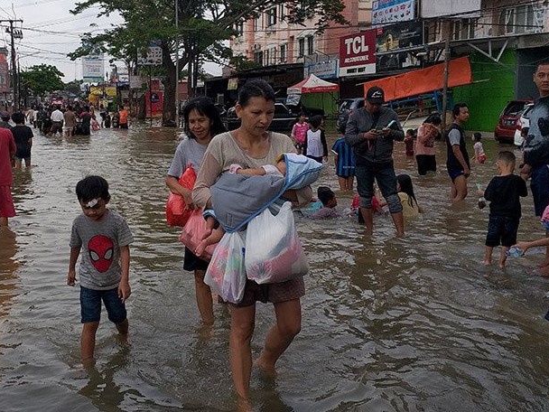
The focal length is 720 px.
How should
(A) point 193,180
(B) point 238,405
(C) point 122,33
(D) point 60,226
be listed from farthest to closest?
(C) point 122,33 > (D) point 60,226 > (A) point 193,180 > (B) point 238,405

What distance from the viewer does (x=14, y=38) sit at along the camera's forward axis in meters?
64.2

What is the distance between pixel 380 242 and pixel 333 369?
13.1ft

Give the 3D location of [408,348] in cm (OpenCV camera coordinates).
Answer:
(90, 95, 482)

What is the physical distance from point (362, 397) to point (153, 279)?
3.14 m

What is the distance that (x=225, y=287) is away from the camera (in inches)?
142

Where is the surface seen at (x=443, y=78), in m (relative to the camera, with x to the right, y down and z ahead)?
(6.45, -4.87, 27.42)

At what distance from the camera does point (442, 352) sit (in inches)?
186

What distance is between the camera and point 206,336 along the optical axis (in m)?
5.06

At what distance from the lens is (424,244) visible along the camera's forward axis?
825 cm

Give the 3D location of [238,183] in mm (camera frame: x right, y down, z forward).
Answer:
(-182, -113, 3651)

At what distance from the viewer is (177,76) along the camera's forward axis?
132ft

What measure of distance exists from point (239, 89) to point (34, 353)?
2310 millimetres

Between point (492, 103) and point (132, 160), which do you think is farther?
point (492, 103)

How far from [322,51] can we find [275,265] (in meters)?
45.7

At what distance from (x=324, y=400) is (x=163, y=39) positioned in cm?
3737

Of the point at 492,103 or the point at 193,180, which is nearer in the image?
the point at 193,180

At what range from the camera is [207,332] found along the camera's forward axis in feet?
16.9

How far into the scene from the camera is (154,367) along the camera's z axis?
4.51 m

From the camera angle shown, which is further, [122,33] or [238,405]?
[122,33]

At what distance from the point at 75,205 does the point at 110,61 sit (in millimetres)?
45363

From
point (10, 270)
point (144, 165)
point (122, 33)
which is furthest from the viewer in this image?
point (122, 33)

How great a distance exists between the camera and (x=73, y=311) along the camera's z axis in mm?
5711
